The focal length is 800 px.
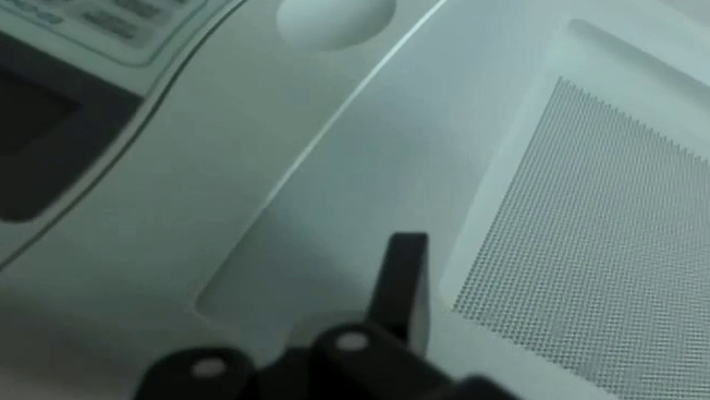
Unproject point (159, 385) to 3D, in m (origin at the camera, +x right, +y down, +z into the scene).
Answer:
(-0.025, 0.024, 0.111)

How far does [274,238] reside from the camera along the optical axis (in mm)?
179

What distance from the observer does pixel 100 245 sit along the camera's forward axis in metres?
0.164

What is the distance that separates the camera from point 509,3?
30.3 centimetres

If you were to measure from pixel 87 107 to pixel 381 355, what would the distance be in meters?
0.109

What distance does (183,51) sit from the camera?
217mm

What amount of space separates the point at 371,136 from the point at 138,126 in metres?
0.060

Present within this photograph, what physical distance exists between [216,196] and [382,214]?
0.043 metres

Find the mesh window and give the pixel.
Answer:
(660, 259)

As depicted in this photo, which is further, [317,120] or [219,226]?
[317,120]

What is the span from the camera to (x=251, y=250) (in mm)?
174

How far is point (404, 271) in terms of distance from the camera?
0.465 ft

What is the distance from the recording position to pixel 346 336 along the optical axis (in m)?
0.119

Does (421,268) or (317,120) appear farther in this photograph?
(317,120)

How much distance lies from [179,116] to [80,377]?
0.226 ft

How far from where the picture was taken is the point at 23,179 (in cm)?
17.3

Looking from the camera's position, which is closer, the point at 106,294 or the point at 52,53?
the point at 106,294

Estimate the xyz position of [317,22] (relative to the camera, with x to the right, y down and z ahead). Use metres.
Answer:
(-0.011, -0.054, 0.246)
